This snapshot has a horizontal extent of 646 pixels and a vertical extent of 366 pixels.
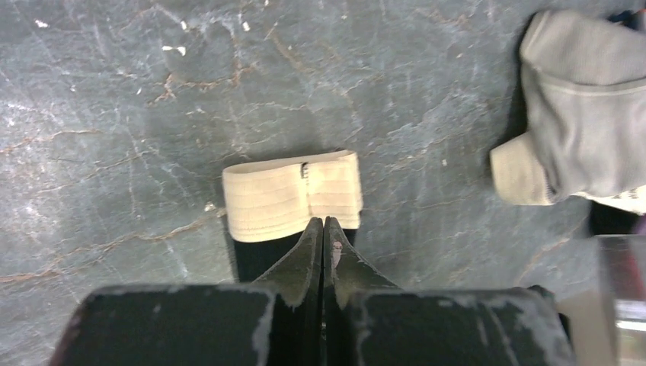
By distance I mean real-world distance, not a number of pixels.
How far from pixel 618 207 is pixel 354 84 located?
348mm

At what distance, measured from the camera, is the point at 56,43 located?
123mm

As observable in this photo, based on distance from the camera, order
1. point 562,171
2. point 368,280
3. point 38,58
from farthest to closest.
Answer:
1. point 562,171
2. point 38,58
3. point 368,280

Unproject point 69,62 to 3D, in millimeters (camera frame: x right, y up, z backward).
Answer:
(-100, 47, -126)

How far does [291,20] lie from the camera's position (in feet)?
0.536

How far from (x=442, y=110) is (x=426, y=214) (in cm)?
7.8

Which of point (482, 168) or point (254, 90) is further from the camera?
point (482, 168)

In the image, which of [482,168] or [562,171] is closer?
[562,171]

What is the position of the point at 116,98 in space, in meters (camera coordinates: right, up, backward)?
(-0.088, 0.036, -0.137)

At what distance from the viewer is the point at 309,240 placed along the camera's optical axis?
4.43 inches

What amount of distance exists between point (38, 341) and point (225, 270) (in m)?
0.084

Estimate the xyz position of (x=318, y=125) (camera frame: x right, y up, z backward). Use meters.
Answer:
(-0.005, 0.033, -0.186)

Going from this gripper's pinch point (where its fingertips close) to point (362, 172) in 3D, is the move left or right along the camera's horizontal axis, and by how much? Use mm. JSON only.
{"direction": "right", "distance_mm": 24}

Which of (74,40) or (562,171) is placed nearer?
(74,40)

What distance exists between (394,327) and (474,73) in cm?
24.6

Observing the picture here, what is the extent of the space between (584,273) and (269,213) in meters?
0.477

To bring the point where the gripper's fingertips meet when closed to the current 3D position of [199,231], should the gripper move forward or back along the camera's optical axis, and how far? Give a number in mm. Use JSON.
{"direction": "forward", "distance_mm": 19}

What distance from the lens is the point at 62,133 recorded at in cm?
13.1

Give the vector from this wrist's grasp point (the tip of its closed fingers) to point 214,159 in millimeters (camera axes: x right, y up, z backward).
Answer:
(-54, 31, -13)

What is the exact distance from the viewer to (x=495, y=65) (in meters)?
0.245

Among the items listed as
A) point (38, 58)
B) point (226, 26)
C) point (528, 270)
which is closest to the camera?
point (38, 58)

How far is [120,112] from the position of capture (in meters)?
0.138

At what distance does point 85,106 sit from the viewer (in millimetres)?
132

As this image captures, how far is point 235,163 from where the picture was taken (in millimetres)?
168

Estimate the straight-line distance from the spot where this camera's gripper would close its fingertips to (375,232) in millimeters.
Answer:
88

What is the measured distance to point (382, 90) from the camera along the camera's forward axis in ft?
0.660

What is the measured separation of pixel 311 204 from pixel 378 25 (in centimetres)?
10.9
